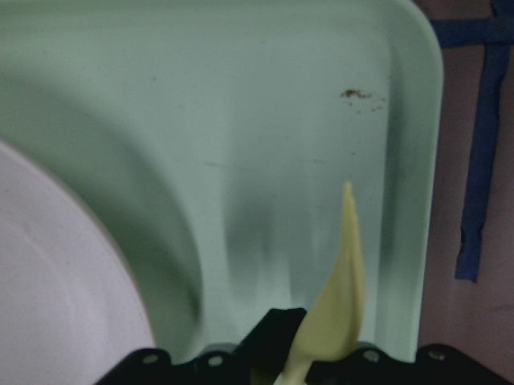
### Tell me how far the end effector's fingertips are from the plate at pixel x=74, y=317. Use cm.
9 cm.

